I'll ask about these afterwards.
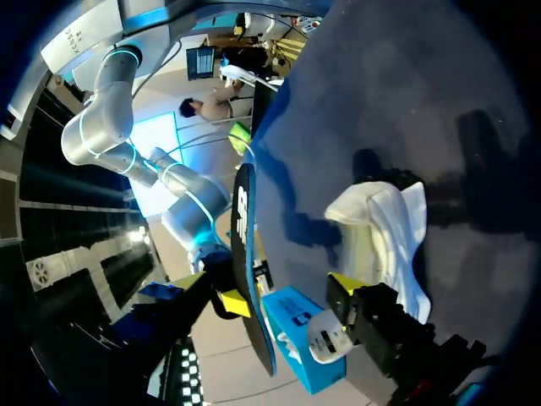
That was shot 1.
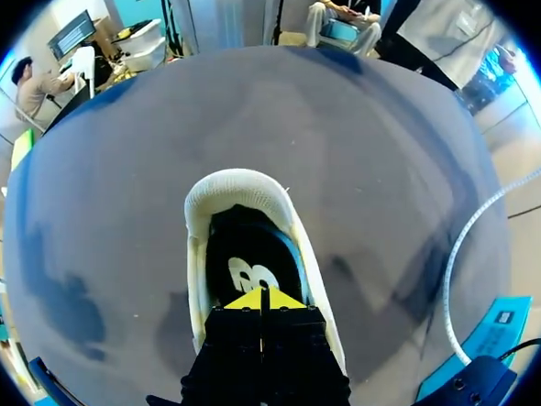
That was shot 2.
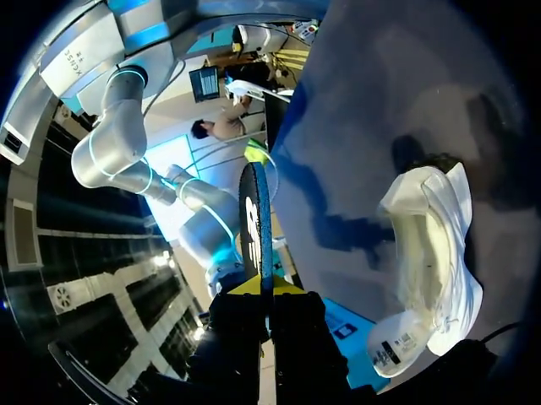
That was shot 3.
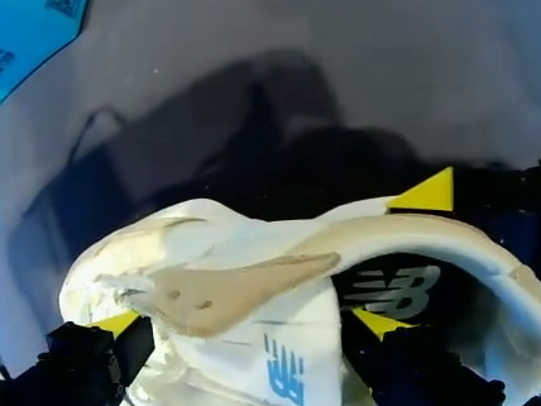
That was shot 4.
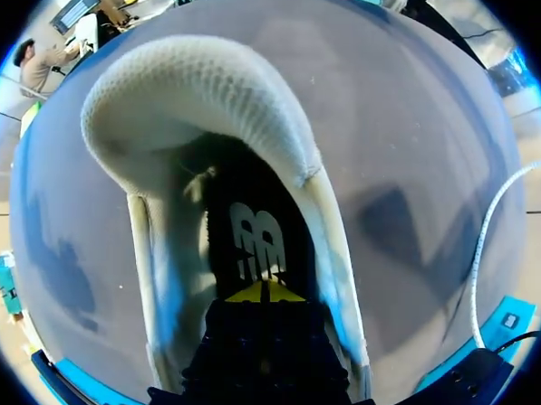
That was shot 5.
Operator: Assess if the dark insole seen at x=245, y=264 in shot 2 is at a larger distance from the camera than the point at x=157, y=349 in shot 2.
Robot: nope
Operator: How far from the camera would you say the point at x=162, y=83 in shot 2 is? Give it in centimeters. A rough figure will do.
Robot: approx. 23 cm
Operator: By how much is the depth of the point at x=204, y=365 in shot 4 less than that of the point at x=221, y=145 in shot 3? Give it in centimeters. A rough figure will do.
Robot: 179 cm
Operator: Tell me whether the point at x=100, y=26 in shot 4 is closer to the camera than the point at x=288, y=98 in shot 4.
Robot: nope
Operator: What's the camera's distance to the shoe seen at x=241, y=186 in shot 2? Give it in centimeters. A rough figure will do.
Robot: approx. 8 cm
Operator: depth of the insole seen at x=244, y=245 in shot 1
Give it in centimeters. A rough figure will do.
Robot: approx. 15 cm
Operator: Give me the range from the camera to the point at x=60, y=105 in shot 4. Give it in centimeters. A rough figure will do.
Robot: approx. 21 cm
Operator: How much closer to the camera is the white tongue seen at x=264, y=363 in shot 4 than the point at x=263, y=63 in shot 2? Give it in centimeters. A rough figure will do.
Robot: 18 cm
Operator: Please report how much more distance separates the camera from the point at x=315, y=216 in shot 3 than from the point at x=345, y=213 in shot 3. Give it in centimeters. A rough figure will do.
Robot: approx. 15 cm
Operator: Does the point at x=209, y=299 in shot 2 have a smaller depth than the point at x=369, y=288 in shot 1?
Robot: nope
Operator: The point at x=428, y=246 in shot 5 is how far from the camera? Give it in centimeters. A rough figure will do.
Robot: approx. 14 cm
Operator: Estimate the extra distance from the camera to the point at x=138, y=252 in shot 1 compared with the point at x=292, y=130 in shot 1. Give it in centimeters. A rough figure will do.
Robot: approx. 514 cm
